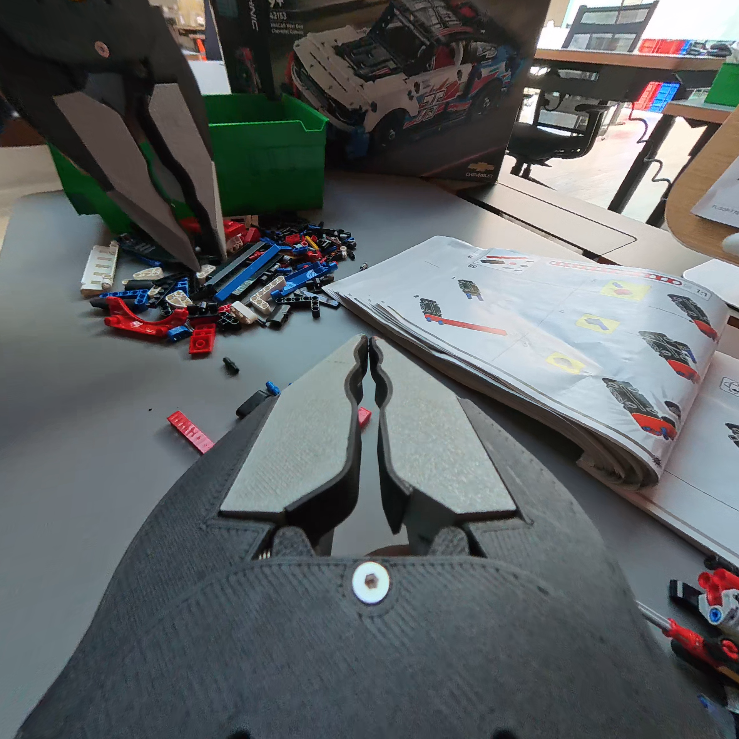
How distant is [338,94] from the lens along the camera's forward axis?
49.1 cm

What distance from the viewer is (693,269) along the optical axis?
0.361m

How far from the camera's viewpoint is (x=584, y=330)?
0.234m

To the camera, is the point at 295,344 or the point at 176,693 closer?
the point at 176,693

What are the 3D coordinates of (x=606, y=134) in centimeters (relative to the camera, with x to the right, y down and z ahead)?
(302.3, -299.3, 394.9)

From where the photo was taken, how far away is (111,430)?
0.198 metres

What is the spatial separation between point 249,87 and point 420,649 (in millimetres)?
682

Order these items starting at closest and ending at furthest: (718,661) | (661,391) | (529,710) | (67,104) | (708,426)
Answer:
1. (529,710)
2. (718,661)
3. (67,104)
4. (661,391)
5. (708,426)

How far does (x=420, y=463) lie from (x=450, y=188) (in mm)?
580

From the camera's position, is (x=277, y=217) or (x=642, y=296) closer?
(x=642, y=296)

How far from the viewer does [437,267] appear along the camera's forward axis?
13.42 inches

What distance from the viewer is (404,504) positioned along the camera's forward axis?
0.071m

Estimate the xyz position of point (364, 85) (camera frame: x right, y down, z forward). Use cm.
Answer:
(-0.8, -44.0, 48.0)

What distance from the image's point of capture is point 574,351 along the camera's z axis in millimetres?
220

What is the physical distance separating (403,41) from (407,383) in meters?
0.582

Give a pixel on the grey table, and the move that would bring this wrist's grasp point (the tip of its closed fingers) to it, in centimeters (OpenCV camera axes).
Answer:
(80, 400), offset (-19.8, 3.5, 6.0)

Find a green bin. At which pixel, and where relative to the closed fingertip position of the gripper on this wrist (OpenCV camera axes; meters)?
(272,160), offset (-0.118, -0.241, 0.226)

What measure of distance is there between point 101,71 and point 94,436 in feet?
0.672

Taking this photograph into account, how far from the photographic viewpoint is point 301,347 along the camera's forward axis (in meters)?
0.255

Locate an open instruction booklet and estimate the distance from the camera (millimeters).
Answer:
[560,340], 231 millimeters
